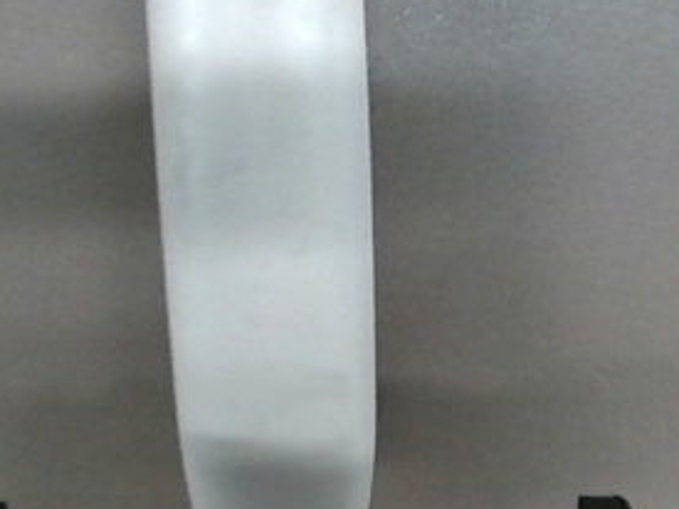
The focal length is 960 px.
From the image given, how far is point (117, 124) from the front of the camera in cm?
21.5

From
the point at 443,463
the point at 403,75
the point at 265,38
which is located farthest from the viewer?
the point at 443,463

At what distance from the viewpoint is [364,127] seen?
174 mm

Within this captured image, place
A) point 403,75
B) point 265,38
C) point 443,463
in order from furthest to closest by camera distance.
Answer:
point 443,463 → point 403,75 → point 265,38

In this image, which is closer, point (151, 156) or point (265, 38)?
point (265, 38)

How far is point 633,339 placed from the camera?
0.723 feet

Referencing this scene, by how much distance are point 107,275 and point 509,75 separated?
10.2cm

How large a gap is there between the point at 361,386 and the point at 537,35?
0.087 metres

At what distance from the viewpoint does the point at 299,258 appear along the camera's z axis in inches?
6.61

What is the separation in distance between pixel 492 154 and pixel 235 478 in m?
0.089

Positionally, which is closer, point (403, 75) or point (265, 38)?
point (265, 38)

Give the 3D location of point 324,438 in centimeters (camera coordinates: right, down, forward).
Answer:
(-0.3, 3.3, 17.6)

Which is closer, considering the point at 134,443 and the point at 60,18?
the point at 60,18

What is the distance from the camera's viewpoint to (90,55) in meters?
0.211

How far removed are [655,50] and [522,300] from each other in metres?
0.063

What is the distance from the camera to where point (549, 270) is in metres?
0.218

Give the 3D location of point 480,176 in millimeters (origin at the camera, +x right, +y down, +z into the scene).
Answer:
(32, -18, 213)

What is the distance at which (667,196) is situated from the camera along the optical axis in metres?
0.213

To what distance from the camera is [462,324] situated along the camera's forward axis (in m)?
0.221

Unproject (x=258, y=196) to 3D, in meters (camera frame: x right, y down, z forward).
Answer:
(-0.014, -0.010, 0.165)

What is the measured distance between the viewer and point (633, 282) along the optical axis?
0.713ft

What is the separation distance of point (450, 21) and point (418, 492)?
110 mm
